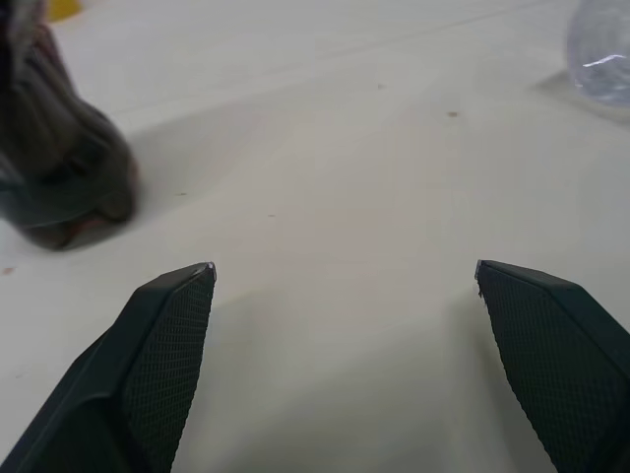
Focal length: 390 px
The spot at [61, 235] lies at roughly 15 cm from the camera.
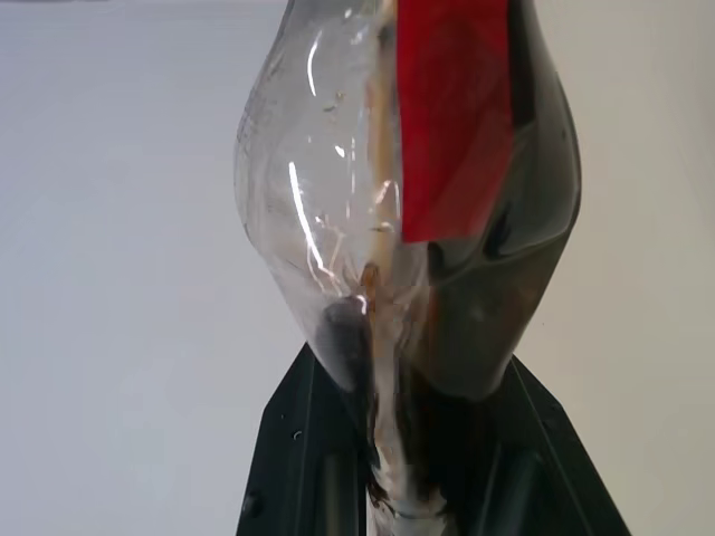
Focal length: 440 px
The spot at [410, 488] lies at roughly 7 cm from the camera.
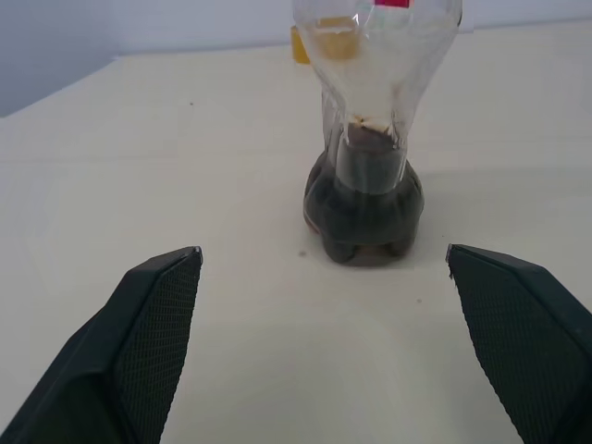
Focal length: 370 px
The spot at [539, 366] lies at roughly 7 cm from the camera.
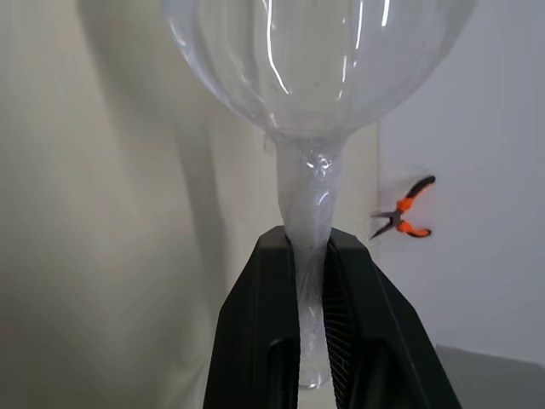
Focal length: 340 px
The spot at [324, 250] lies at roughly 8 cm from the camera.
